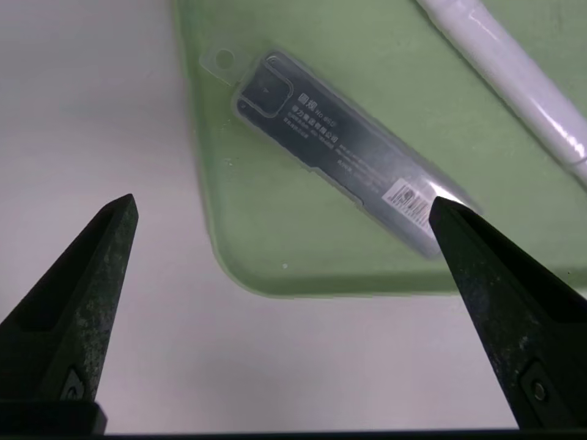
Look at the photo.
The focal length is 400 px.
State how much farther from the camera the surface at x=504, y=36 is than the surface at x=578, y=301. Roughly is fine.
8 cm.

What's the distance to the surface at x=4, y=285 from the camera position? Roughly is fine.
24 cm.

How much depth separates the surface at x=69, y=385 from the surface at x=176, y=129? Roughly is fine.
13 cm.

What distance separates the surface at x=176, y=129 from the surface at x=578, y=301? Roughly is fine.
18 cm.

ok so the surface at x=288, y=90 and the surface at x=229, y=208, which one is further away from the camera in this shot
The surface at x=229, y=208.

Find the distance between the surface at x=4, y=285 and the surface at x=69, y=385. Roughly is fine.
23 cm.

